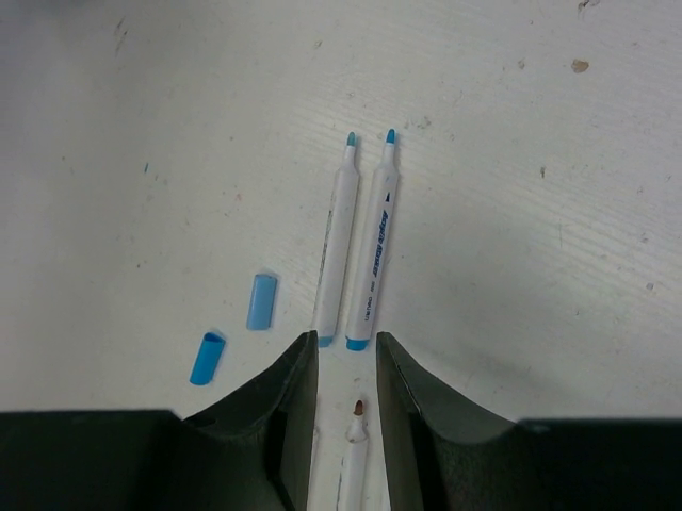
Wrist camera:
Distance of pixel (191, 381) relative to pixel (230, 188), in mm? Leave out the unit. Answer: 117
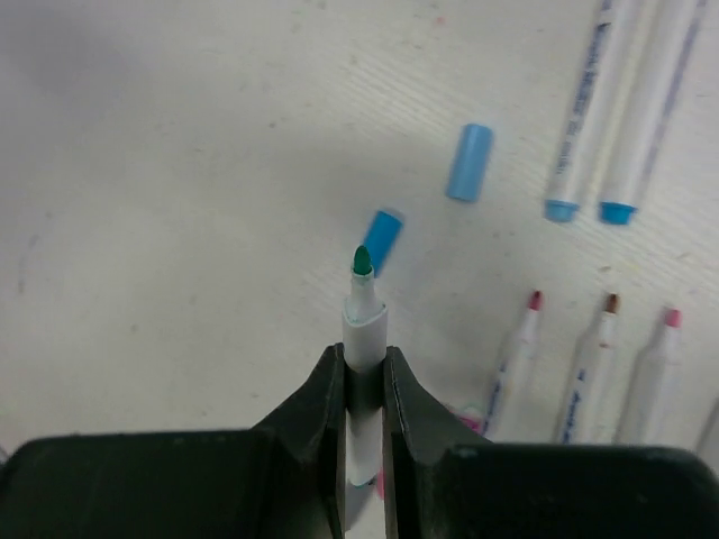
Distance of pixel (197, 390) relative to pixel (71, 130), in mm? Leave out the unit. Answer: 170
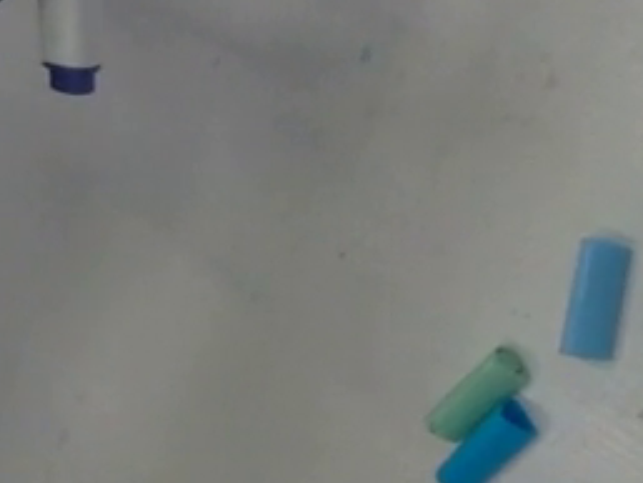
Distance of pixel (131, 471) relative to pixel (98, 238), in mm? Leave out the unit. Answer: 99
